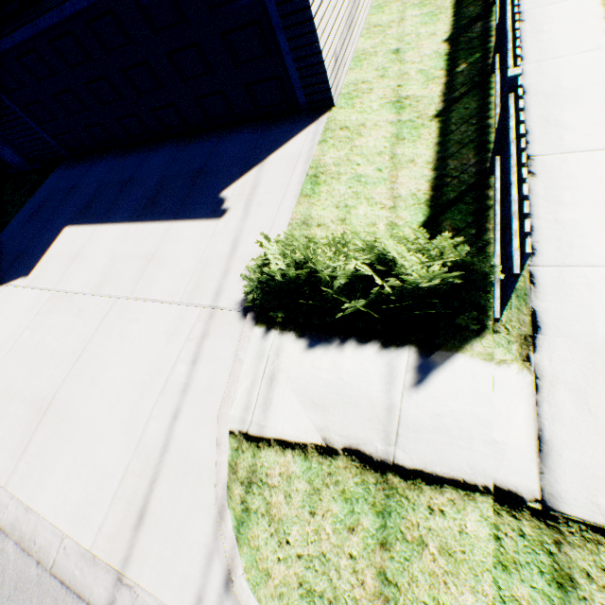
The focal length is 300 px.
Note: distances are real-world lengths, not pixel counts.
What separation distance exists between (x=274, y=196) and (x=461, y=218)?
323 centimetres

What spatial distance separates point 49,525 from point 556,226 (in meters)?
7.26

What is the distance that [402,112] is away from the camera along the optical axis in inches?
222

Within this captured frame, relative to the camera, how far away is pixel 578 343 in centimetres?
288

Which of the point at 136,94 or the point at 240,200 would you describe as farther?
the point at 136,94

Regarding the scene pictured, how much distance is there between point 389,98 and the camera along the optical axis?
19.5ft

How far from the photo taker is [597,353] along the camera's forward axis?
280 cm

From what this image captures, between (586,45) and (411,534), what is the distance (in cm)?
728

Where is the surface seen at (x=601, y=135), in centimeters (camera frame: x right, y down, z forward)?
(384, -214, 388)

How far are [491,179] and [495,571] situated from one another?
4.41 m

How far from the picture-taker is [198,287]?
17.0ft

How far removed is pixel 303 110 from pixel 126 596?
8.38m

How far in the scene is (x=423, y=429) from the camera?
2963 mm

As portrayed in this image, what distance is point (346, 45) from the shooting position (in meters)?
6.80

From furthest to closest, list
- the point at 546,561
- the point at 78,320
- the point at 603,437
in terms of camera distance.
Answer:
the point at 78,320 > the point at 603,437 > the point at 546,561

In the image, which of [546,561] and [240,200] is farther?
[240,200]

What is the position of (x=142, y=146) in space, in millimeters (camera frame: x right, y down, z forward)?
(-4718, -4578, 8906)

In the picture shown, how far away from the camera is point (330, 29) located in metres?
5.92

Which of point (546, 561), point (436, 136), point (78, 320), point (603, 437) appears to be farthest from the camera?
point (78, 320)

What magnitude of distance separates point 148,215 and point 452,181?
6207mm

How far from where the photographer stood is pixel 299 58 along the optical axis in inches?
229

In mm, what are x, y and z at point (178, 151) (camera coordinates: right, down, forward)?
(-3270, -3966, 7957)

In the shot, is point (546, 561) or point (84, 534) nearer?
point (546, 561)
